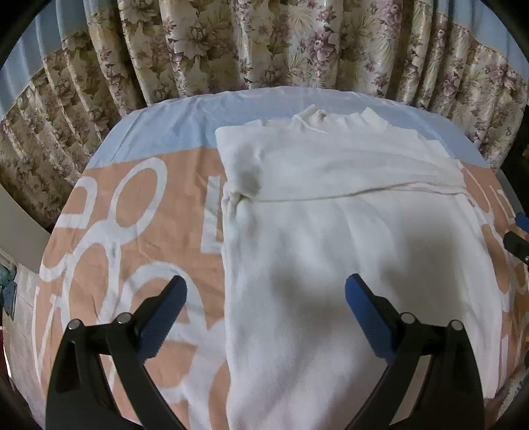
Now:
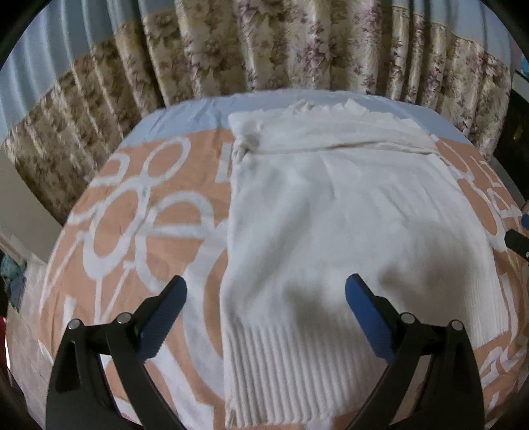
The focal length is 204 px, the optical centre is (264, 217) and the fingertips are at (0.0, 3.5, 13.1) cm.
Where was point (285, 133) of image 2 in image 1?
[293, 167]
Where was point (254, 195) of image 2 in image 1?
[257, 289]
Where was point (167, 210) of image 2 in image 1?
[144, 290]
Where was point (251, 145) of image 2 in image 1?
[248, 190]
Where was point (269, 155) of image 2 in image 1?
[272, 205]
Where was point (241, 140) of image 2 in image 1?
[235, 183]
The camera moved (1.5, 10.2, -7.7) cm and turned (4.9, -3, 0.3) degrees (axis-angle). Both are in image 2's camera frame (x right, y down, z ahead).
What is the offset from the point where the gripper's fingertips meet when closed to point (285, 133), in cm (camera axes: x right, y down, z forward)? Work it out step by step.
Match in image 1: (293, 167)
Lens distortion: too large to triangulate
Depth by eye ≈ 32.1 cm
Right of the camera ≈ 3.5 cm
Down from the camera ≈ -14.2 cm
From the fingertips = (right, down, depth) - fingertips = (3.5, -14.2, 32.1) - (0.0, 3.5, 13.1) = (3.5, -17.7, 19.0) cm
Is that point where the fingertips would close? no
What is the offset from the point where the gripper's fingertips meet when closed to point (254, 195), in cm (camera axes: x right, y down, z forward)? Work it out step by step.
Match in image 1: (257, 289)
Lens distortion: small
Without the rotation = (257, 289) rotated by (-4.9, 3, -0.3) degrees = (268, 309)
Parallax in y = 309 - 195 = 114 px
Pixels from centre = 309 - 217 = 92 px
Depth = (focal length × move down - pixels from centre × move ahead) / parallax = (204 × 10.2 - 92 × (-7.7)) / 114 = (2080.8 - (-708.4)) / 114 = 2789.2 / 114 = 24.5 cm
Right of the camera = (x - centre x) × depth / focal length = (254 - 264) × 24.5 / 204 = -1.2 cm
Down from the camera = (y - centre y) × depth / focal length = (195 - 217) × 24.5 / 204 = -2.6 cm
From the fingertips = (right, down, depth) - fingertips = (-1.2, -2.6, 24.5) - (0.0, 3.5, 13.1) = (-1.2, -6.1, 11.4) cm
Is that point where the fingertips would close? no
